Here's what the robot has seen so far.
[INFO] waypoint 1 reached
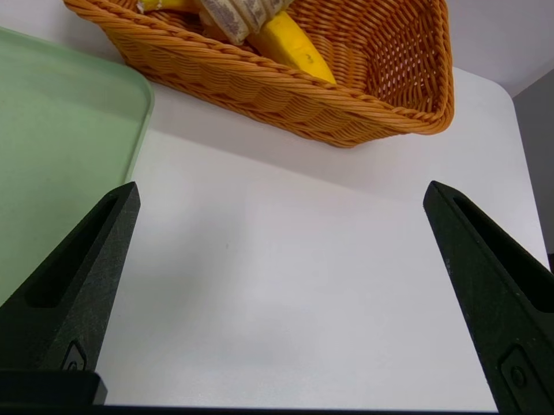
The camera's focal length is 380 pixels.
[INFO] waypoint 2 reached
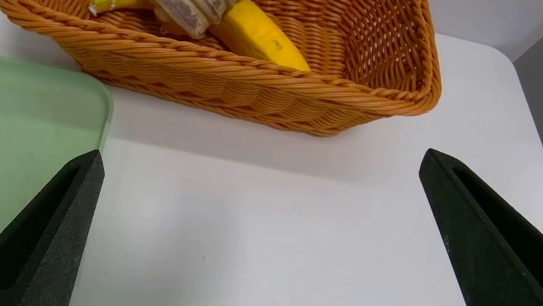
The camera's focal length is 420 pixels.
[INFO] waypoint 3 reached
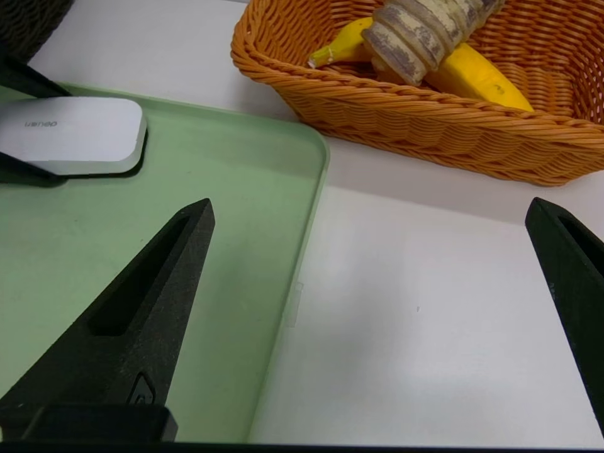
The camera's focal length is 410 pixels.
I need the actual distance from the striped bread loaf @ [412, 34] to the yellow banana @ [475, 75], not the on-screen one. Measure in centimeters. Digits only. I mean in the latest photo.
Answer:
6.0
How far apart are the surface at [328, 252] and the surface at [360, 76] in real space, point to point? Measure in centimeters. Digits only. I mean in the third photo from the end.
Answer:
19.2
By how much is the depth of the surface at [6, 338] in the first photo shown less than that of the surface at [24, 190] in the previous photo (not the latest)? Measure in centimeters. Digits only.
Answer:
19.7
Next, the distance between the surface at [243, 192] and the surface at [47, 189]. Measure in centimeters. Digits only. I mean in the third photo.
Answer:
14.7
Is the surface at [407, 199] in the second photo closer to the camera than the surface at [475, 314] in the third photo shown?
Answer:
No.
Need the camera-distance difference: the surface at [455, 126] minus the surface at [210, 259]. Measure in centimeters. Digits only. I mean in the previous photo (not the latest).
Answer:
14.2
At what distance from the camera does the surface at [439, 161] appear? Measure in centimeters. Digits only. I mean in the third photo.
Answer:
31.4
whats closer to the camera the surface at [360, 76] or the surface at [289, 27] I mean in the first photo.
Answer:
surface at [289, 27]
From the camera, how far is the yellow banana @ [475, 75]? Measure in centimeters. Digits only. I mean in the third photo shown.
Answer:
30.0
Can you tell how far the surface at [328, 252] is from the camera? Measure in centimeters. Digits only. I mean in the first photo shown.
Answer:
30.7
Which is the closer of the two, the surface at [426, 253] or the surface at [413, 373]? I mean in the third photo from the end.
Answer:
surface at [413, 373]
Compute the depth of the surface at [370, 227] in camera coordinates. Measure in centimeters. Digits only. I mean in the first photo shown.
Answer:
33.2
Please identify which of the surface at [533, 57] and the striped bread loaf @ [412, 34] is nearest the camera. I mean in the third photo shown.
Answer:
striped bread loaf @ [412, 34]
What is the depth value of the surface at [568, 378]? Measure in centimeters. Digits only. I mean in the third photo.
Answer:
23.5
